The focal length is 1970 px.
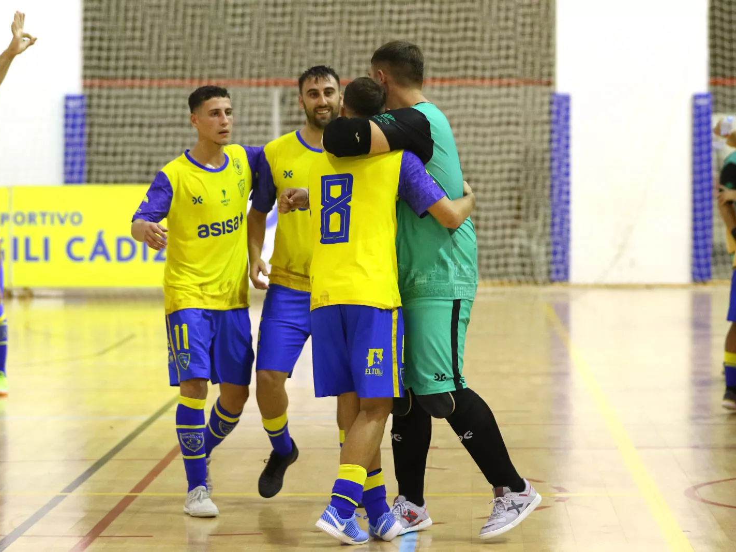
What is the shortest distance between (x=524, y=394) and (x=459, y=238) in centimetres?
638

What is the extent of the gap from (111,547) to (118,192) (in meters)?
20.8

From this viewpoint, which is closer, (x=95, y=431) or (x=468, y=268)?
(x=468, y=268)

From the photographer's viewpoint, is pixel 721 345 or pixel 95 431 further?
pixel 721 345

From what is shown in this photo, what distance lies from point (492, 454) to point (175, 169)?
2.04 meters

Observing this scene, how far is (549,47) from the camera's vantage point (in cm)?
3416

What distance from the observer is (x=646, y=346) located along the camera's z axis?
18.6 m

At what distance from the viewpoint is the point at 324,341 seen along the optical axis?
7.42 m

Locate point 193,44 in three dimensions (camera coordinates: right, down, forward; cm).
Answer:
(-313, -415, 3537)

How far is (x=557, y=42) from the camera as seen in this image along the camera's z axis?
32692mm

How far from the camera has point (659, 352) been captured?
17.8 meters

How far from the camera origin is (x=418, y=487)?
314 inches

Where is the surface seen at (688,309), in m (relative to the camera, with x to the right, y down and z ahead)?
(4.08, 0.43, 25.07)

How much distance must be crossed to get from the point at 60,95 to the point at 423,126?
27.0m

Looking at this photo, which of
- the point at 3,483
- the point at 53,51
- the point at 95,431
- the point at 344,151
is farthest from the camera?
the point at 53,51

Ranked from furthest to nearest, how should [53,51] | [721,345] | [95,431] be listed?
[53,51]
[721,345]
[95,431]

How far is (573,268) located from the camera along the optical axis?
108ft

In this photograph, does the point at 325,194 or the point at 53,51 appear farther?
the point at 53,51

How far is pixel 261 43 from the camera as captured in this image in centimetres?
3531

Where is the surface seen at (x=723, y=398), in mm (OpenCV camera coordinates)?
(2307, 792, 12785)

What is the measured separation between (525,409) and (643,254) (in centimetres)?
2039

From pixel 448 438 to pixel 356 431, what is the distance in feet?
12.8

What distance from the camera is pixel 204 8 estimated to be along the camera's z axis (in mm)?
35183
